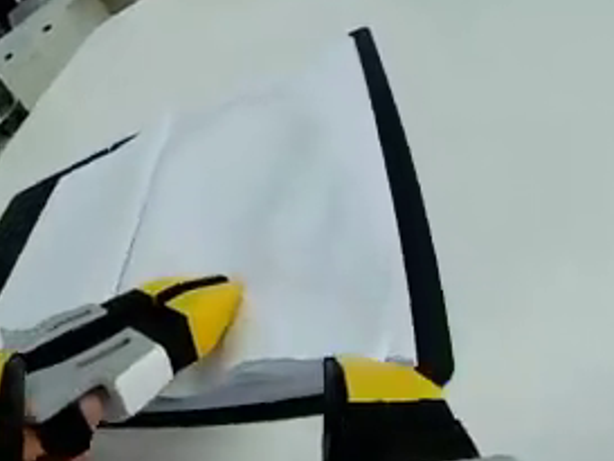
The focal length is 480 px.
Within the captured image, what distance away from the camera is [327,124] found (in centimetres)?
31.2

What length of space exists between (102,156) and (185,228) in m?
0.242

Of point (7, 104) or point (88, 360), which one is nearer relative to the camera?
point (88, 360)

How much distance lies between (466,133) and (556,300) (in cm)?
12.0

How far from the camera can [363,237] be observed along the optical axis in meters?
0.239

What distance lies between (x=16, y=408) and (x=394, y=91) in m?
0.301

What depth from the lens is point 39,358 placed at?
18.4 cm

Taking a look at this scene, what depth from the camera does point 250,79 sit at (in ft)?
1.344

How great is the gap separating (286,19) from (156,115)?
183mm

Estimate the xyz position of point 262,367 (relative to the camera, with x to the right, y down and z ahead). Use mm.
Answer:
(-17, 62, 208)

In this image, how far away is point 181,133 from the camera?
0.403 metres

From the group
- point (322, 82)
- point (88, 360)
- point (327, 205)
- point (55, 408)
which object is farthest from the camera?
point (322, 82)

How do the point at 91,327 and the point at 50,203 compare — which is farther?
the point at 50,203

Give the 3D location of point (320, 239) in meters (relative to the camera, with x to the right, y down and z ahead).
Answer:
(0.007, 0.005, 0.248)

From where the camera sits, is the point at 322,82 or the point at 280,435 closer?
the point at 280,435

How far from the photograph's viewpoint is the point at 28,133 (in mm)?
718

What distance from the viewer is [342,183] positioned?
0.269 meters

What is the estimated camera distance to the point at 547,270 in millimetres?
193

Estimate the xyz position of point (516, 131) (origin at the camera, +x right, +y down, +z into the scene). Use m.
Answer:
(0.122, -0.049, 0.249)

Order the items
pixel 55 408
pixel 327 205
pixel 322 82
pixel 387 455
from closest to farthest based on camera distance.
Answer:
pixel 387 455
pixel 55 408
pixel 327 205
pixel 322 82

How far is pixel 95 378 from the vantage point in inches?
6.65

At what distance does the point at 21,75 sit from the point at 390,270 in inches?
116.61

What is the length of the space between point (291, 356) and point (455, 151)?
0.144 meters
